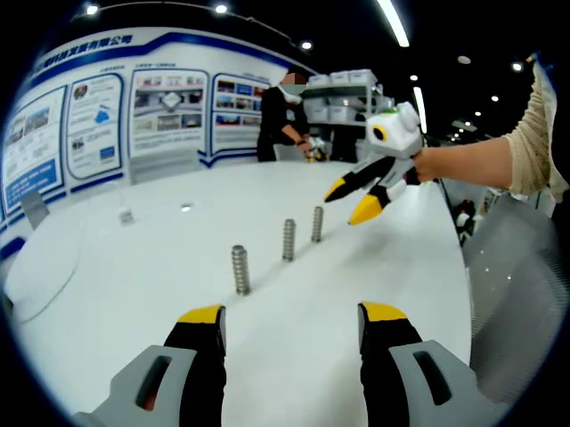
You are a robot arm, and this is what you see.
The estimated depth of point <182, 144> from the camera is 69.2 inches.
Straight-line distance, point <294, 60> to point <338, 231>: 137.9 inches.
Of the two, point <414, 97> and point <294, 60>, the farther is point <414, 97>.
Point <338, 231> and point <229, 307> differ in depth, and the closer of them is point <229, 307>.
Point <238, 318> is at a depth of 6.3 inches.
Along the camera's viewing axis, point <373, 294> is 7.5 inches out.
